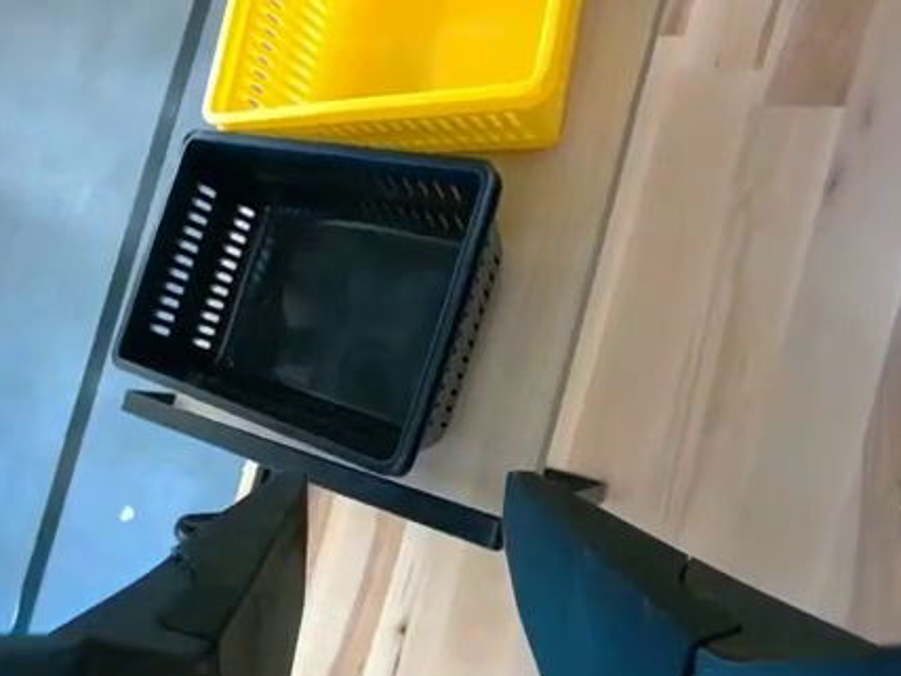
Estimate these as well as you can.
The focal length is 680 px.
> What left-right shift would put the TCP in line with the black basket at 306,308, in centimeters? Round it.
left 4
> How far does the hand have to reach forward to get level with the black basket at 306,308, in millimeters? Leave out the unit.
234
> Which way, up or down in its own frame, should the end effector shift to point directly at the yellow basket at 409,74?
up
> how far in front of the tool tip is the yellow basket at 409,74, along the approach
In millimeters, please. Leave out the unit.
258
